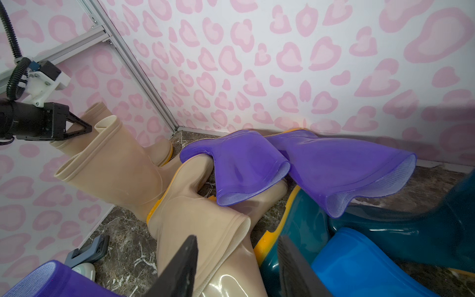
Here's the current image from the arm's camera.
**If the aim is to nudge the purple boot at <340, 169> so it ends up further from the beige boot at <112, 170>, should the gripper contact the purple boot at <340, 169> on its right or left side from the camera's perspective?
Options: right | left**
left

**If the gripper swept sideways toward the beige boot at <112, 170>, which of its sides, right or left, would the gripper reach last, as seen from the camera?
Options: right | left**
left

**Panning which way, left or right, would bring the purple boot at <340, 169> through the centre of the view before it exits?
Options: left | right**
right

